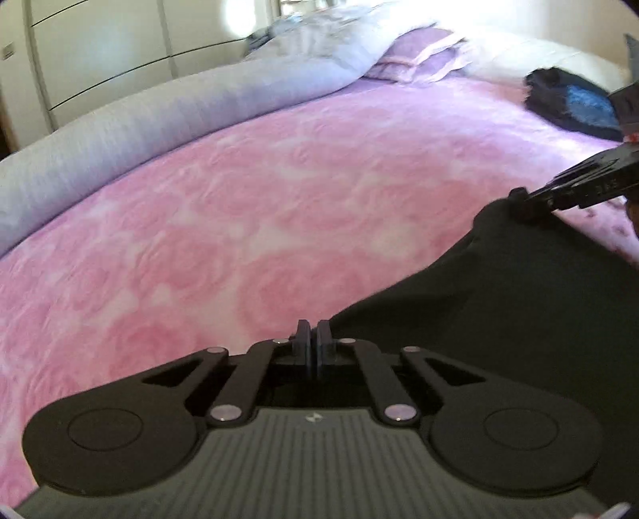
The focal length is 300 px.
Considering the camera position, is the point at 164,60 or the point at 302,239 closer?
the point at 302,239

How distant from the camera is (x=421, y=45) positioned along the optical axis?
75.9cm

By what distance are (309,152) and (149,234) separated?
10.00 inches

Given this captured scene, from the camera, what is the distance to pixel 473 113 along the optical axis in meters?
0.557

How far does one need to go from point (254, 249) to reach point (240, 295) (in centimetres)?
5.6

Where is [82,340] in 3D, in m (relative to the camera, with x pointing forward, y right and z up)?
(0.201, -0.211, -0.072)

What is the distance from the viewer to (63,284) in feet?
0.846

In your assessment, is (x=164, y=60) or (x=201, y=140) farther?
(x=164, y=60)

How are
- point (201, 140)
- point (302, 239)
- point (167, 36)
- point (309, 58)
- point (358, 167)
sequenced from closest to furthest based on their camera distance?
point (302, 239), point (358, 167), point (201, 140), point (309, 58), point (167, 36)

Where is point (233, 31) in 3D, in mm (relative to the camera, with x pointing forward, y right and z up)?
(1653, -612, 1643)

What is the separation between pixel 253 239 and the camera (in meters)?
0.283

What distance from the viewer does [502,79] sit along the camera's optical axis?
895mm

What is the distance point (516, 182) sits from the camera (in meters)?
0.323

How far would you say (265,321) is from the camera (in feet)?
0.686

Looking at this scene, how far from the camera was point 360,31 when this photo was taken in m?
0.727

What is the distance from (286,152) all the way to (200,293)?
0.283 m

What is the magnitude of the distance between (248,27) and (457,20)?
153.8cm

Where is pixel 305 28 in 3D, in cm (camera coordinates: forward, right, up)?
(91.1, -5.2, 88.6)

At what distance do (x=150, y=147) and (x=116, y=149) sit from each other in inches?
2.76

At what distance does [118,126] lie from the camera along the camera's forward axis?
0.434 metres

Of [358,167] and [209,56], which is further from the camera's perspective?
[209,56]

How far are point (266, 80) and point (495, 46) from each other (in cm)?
98.8

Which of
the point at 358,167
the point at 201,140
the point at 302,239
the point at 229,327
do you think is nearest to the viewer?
the point at 229,327
